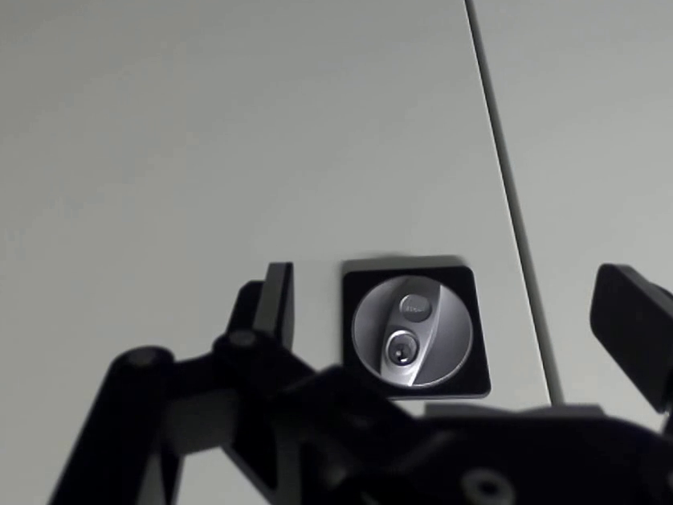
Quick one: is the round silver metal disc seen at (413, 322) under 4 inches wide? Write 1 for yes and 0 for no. 1
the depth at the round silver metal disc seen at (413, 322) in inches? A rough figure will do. About 13 inches
